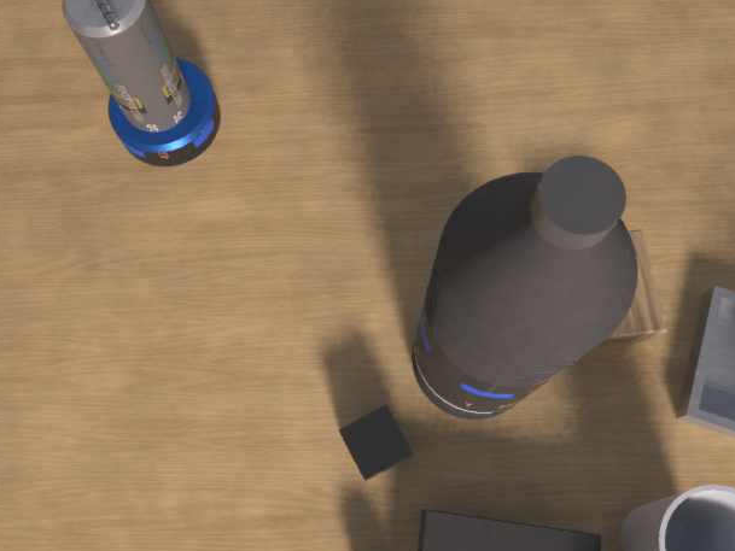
Do you think the bottle at (524, 286) or the can at (129, 50) is closer to the camera?
[1] the can
[2] the bottle
Answer: 2
The spot at pixel (429, 538) — depth?
[1] 19.6 in
[2] 11.6 in
Answer: 1
Next, the distance between the cube at (375, 443) and the can at (129, 50).
[1] 7.5 in
[2] 11.9 in
[3] 4.8 in
[4] 18.8 in
Answer: 2
Find the depth of the cube at (375, 443).
[1] 10.8 in
[2] 20.5 in
[3] 74.4 in
[4] 39.0 in
Answer: 2
